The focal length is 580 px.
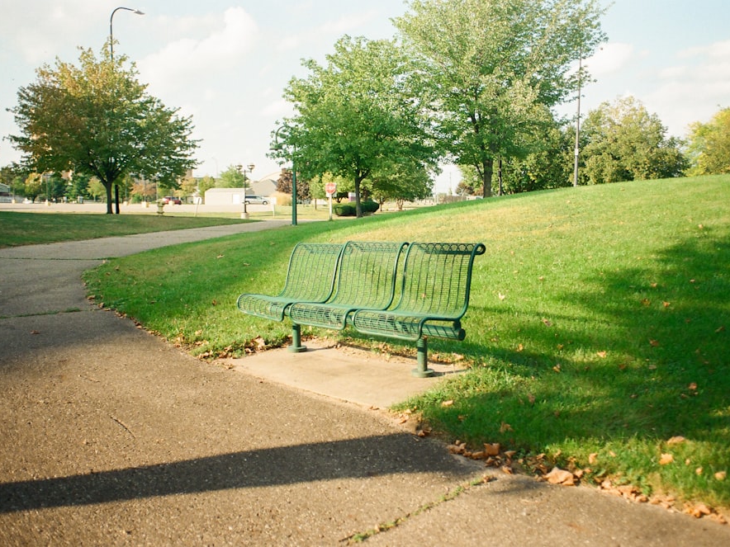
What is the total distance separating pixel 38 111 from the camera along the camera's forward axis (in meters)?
31.4

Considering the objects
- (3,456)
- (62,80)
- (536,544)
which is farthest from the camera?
(62,80)

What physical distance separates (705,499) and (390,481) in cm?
155

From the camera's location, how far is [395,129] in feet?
88.0

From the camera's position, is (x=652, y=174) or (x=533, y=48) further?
(x=652, y=174)

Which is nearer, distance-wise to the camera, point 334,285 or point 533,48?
point 334,285

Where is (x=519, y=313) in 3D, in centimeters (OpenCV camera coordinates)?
(155, 41, 583)

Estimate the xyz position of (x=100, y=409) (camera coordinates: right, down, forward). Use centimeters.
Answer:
(-191, 99, 420)

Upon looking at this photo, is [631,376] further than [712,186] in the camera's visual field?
No

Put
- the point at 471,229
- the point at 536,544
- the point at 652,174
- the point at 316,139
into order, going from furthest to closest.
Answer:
the point at 652,174
the point at 316,139
the point at 471,229
the point at 536,544

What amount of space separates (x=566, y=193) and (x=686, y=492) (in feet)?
41.6

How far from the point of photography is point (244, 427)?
3.87 m

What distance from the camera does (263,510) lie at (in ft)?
9.34

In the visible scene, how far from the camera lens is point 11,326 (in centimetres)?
683

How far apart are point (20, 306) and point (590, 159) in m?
48.8

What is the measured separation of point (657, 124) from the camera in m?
47.9

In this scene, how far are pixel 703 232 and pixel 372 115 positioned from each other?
830 inches

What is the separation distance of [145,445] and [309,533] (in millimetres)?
1446

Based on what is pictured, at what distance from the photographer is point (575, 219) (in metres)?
10.2

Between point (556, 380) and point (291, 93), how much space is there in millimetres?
29496

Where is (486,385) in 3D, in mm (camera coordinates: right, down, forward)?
(923, 850, 4381)

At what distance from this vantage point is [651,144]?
1863 inches

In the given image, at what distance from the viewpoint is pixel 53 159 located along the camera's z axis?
32.6 metres
